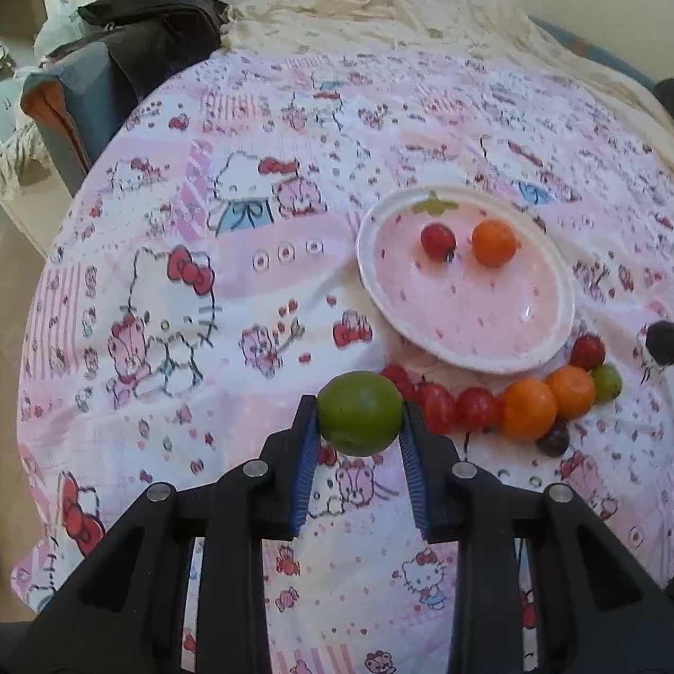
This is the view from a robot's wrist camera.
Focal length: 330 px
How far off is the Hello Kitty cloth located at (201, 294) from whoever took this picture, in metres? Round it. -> approximately 0.23 metres
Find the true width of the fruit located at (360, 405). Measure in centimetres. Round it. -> approximately 3 centimetres
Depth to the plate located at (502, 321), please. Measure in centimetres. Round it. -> approximately 25 centimetres
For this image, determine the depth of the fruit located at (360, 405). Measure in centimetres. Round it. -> approximately 11 centimetres
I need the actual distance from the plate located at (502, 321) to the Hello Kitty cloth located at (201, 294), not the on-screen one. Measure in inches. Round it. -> approximately 10 inches
